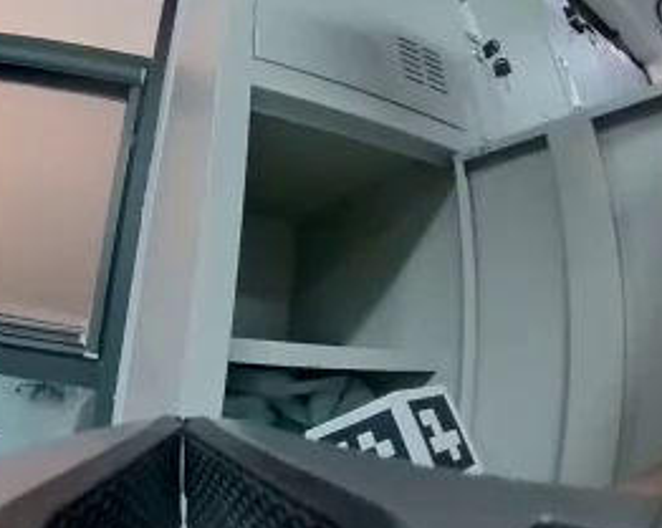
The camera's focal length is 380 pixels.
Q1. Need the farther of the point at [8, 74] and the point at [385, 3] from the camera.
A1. The point at [8, 74].

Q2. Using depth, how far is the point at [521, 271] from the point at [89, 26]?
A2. Roughly 132.7 cm.

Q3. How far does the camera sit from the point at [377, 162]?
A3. Roughly 48.1 cm.

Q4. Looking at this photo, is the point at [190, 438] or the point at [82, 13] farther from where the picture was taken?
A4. The point at [82, 13].

